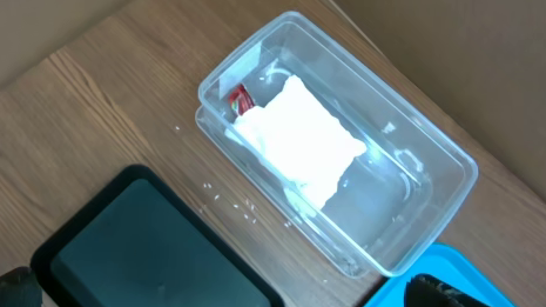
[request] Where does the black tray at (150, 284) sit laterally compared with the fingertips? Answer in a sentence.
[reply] The lateral offset of the black tray from the gripper fingertips is 9.4 centimetres left.
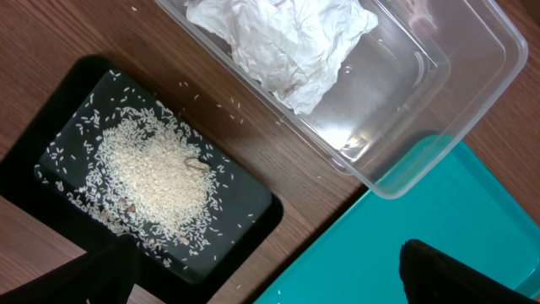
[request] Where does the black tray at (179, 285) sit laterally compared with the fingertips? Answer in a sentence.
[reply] The lateral offset of the black tray at (179, 285) from the gripper fingertips is 12.2 centimetres left.
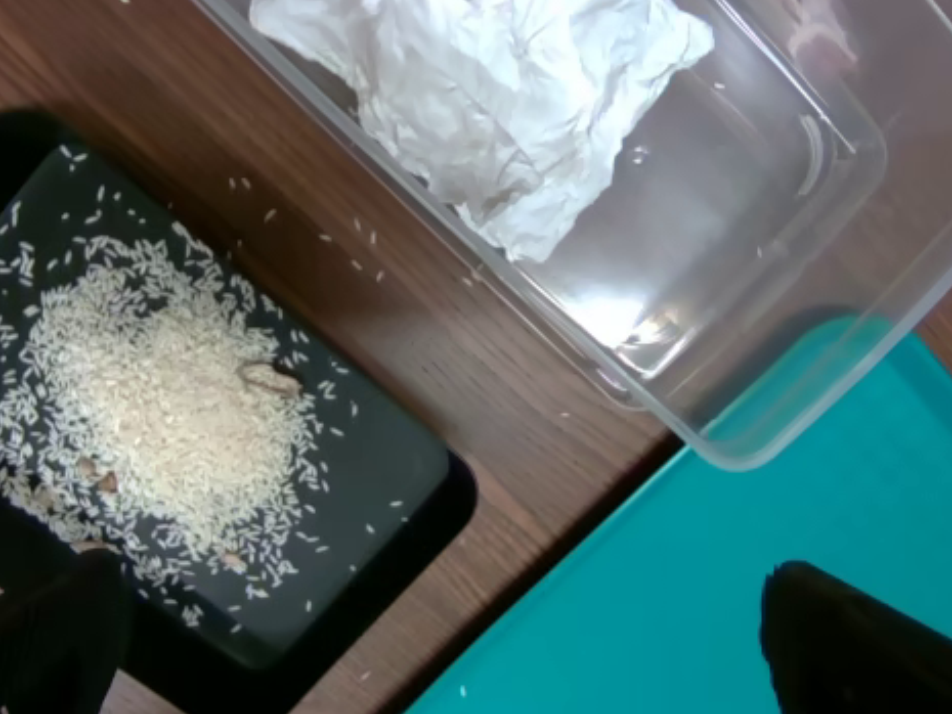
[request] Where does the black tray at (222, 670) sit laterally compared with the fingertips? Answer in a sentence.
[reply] The lateral offset of the black tray at (222, 670) from the gripper fingertips is 12.4 centimetres left.
